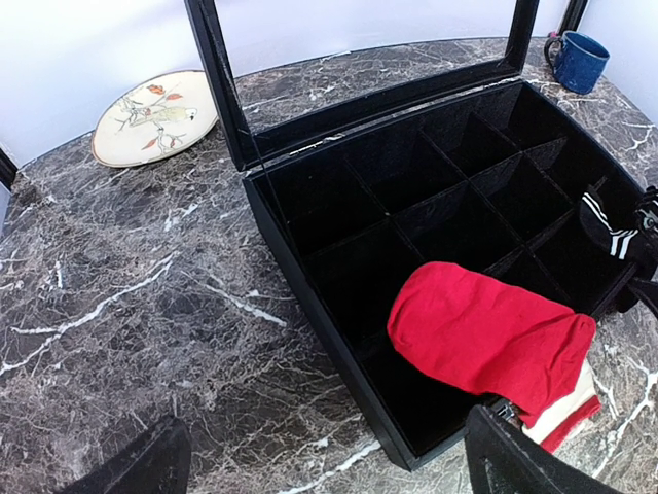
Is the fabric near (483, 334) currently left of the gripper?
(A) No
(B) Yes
(A) No
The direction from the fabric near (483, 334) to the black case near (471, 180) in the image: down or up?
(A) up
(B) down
(A) up
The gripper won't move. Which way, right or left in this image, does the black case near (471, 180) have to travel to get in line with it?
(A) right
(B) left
(B) left
